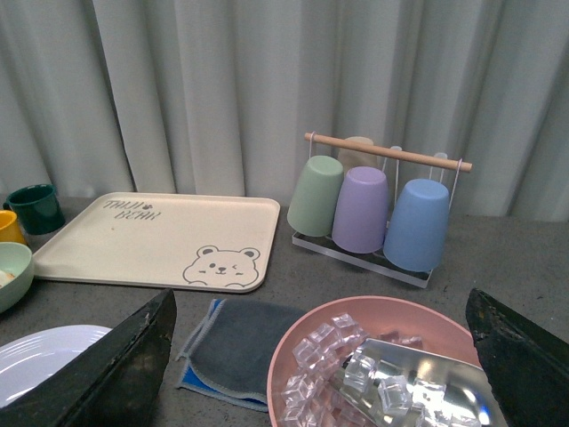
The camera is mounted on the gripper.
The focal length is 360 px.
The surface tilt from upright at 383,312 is 15°.
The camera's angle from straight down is 60°.
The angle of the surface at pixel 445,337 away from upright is 17°.
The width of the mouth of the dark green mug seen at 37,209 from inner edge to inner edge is 6.6 cm.
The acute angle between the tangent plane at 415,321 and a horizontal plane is 77°.
